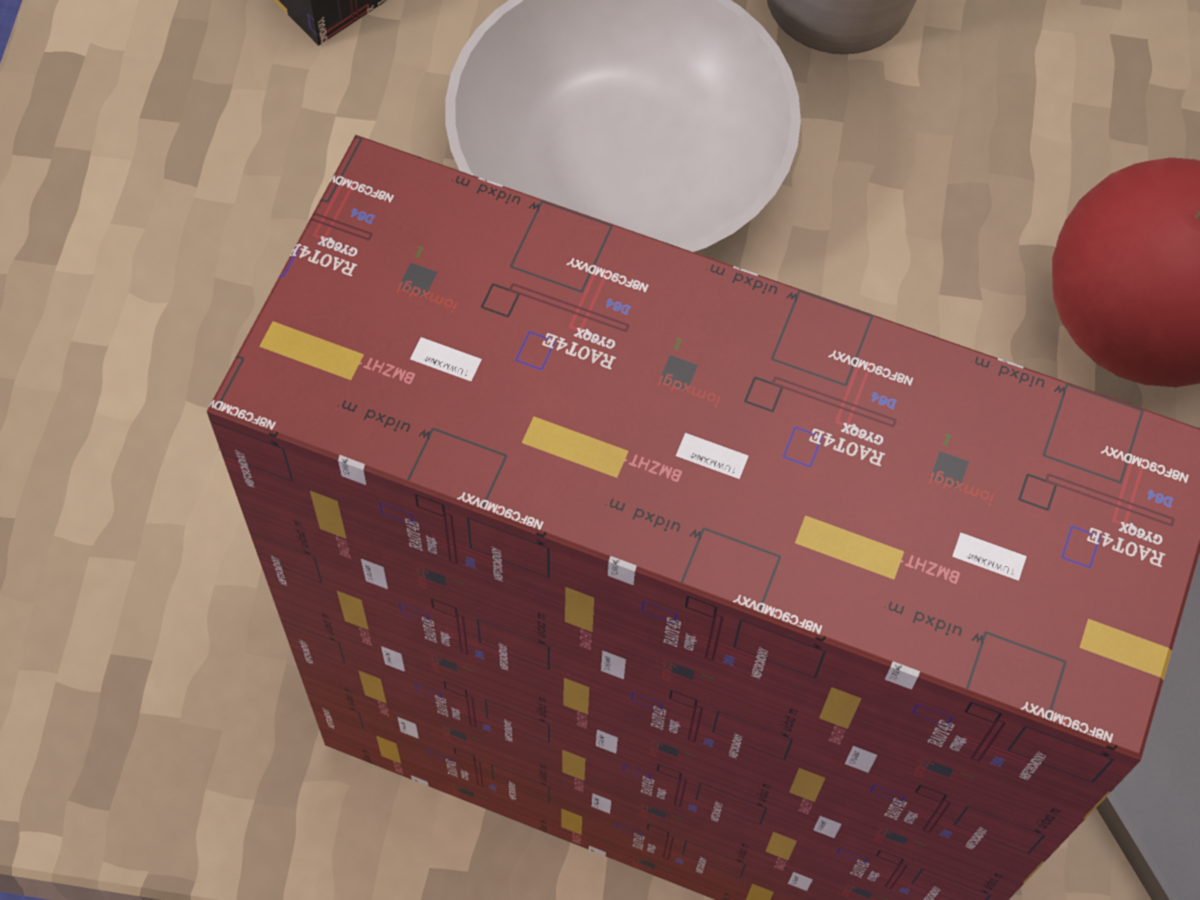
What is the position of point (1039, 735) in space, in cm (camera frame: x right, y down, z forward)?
(7.6, 4.9, 33.9)

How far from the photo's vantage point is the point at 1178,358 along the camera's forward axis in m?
0.557

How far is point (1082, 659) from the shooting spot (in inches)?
13.32

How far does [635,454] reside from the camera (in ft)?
1.158

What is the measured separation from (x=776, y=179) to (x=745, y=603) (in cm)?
27.5

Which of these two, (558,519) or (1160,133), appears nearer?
(558,519)

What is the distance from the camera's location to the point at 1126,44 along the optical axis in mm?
651

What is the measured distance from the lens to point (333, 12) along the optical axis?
634 mm

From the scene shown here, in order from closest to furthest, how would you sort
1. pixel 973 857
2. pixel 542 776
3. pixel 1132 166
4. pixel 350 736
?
pixel 973 857 → pixel 542 776 → pixel 350 736 → pixel 1132 166

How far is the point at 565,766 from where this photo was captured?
0.469 meters

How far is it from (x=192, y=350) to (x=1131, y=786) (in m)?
0.300

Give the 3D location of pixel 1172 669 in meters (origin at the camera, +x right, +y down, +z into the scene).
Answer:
(0.161, 0.062, 0.555)

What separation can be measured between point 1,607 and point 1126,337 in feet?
1.073

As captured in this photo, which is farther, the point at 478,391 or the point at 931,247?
the point at 931,247

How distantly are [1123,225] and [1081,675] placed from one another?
0.248 m

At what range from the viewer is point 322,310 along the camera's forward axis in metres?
0.364

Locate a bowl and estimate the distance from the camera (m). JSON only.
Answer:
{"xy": [628, 112], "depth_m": 0.630}

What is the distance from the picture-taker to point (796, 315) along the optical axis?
366 millimetres
